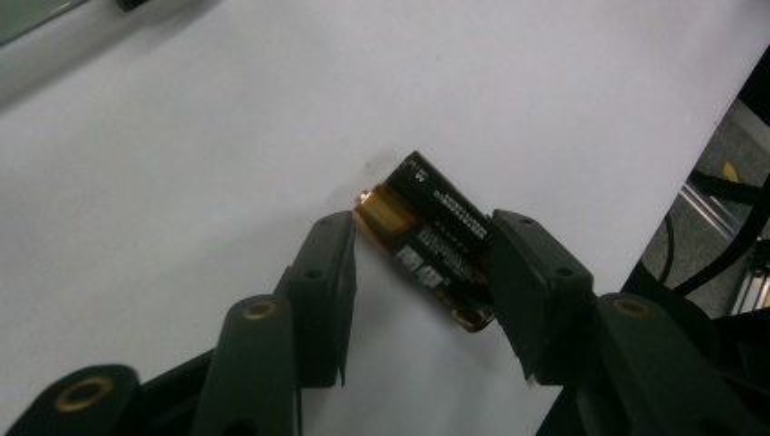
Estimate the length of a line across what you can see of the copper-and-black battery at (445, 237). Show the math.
Actual size ~ 2.7 cm
Opposite edges: (410, 274), (475, 207)
Size in the image = sqrt((475 - 410)**2 + (274 - 207)**2) = 93 px
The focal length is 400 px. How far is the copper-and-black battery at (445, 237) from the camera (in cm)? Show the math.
Distance from the camera = focal length * actual size / size in the image = 400 * 2.7 / 93 = 11.6 cm
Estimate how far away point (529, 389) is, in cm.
12.4
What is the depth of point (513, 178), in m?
0.139
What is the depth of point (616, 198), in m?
0.152
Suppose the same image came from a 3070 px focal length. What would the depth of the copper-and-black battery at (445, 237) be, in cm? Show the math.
Distance from the camera = focal length * actual size / size in the image = 3070 * 2.7 / 93 = 89.1 cm
